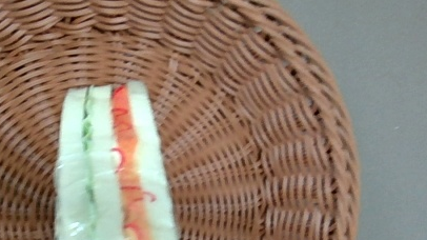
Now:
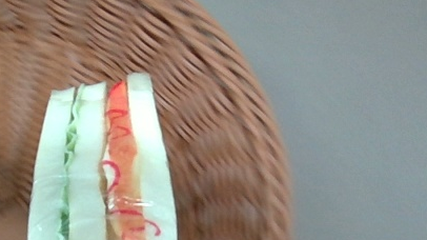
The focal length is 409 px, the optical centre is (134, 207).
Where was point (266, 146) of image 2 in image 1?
[343, 163]
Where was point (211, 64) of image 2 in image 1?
[305, 84]
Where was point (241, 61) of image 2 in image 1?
[332, 84]
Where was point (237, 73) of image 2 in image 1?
[327, 94]
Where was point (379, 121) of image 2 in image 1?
out of view
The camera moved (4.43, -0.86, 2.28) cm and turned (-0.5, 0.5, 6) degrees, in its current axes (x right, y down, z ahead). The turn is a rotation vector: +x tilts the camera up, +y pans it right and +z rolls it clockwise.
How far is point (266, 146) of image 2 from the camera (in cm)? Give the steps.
Match in image 1: (343, 163)
Lens distortion: small
Corrected for the turn = (343, 163) rotated by (0.5, -0.5, -6) degrees = (333, 138)
Shift in x = 333 − 266 = 67 px
Pixels from centre = 333 − 134 = 199 px
Depth = (focal length × move right − pixels from centre × move ahead) / shift = (409 × 4.43 − 199 × 2.28) / 67 = (1811.87 − 453.72) / 67 = 1358.15 / 67 = 20.3 cm
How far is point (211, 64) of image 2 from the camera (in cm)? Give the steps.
Match in image 1: (305, 84)
Lens distortion: small
Corrected for the turn = (305, 84) rotated by (0.5, -0.5, -6) degrees = (287, 64)
Shift in x = 287 − 211 = 76 px
Pixels from centre = 287 − 134 = 153 px
Depth = (focal length × move right − pixels from centre × move ahead) / shift = (409 × 4.43 − 153 × 2.28) / 76 = (1811.87 − 348.84) / 76 = 1463.03 / 76 = 19.3 cm
